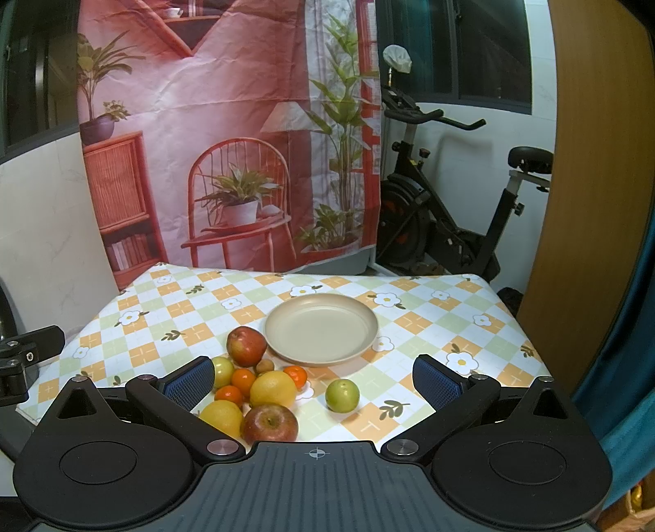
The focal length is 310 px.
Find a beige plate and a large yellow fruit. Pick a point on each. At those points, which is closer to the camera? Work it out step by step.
Beige plate: pixel (315, 329), depth ≈ 53.8 cm
Large yellow fruit: pixel (274, 386), depth ≈ 36.9 cm
Comparison: 36.9 < 53.8
Closer to the camera: large yellow fruit
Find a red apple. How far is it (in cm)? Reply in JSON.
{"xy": [269, 422], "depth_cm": 31.5}
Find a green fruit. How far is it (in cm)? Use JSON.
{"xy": [342, 394], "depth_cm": 36.7}
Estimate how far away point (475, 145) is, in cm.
126.2
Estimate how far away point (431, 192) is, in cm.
132.2
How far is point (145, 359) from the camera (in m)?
0.477
